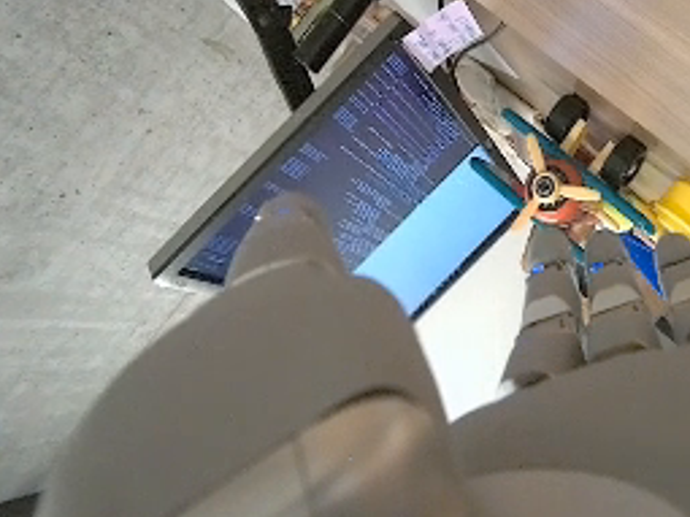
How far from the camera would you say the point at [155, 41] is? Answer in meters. 1.328 meters
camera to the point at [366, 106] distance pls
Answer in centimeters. 67.2 centimeters
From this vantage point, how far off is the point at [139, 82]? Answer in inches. 53.7 inches
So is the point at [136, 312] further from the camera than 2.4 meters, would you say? no
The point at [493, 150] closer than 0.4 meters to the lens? no
